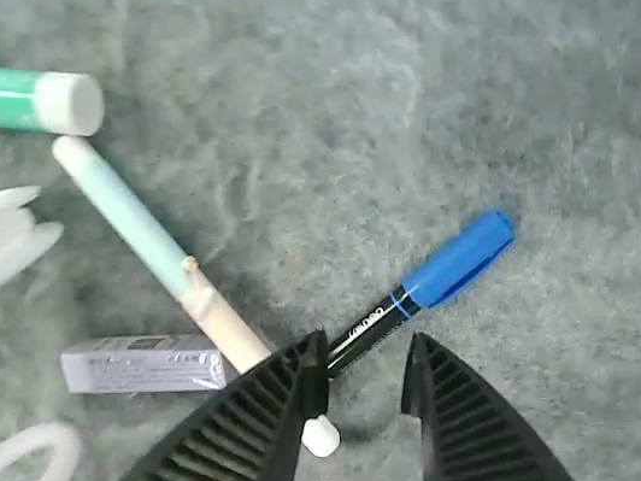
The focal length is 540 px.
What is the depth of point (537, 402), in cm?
19.4
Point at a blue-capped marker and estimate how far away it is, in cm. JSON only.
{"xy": [453, 264], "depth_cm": 18.0}
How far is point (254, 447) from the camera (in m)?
0.093
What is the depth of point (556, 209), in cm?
18.4
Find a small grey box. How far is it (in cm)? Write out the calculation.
Position in the image: (140, 364)
Edge pixels: (62, 366), (225, 361)
Apparent size = √((225 − 62)² + (366 − 361)²) = 163 px
Actual size ≈ 6.1 cm
Distance from the camera = focal length × actual size ÷ apparent size = 540 × 6.1 ÷ 163 = 20.2 cm
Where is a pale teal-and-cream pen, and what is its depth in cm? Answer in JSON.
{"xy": [135, 215], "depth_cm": 19.1}
